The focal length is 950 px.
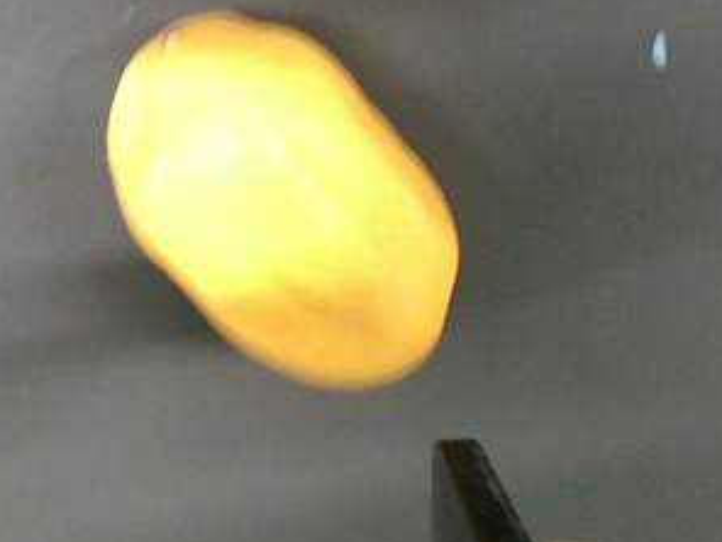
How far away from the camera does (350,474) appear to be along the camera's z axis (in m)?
0.28

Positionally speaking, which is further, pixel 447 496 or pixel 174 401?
pixel 174 401

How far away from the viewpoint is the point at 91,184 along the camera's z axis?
0.23 meters

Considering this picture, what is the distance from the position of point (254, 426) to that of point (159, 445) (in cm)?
2.7

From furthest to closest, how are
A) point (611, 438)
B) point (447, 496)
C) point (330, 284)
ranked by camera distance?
point (611, 438)
point (330, 284)
point (447, 496)

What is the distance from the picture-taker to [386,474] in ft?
0.91

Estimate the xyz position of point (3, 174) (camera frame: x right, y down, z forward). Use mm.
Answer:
(-88, -23, 223)

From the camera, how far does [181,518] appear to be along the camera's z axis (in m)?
0.28

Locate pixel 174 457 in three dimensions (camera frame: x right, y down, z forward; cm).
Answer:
(-5.3, 5.2, 26.7)

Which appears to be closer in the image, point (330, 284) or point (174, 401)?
point (330, 284)

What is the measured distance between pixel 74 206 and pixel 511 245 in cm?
11.1

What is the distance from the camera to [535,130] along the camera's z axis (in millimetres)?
235

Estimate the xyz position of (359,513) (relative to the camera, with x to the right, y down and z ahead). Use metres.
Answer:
(-0.001, 0.069, 0.284)

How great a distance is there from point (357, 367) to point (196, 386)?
0.07 meters

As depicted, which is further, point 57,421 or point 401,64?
point 57,421

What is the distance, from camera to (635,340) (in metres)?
0.27

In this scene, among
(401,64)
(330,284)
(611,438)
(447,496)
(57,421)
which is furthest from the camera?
(611,438)

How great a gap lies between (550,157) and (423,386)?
0.235 feet

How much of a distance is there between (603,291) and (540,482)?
6.2cm

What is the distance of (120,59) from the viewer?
0.21m

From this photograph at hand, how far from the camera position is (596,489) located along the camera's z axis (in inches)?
11.36

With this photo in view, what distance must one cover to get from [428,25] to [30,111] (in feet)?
0.32

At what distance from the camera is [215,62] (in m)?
0.18
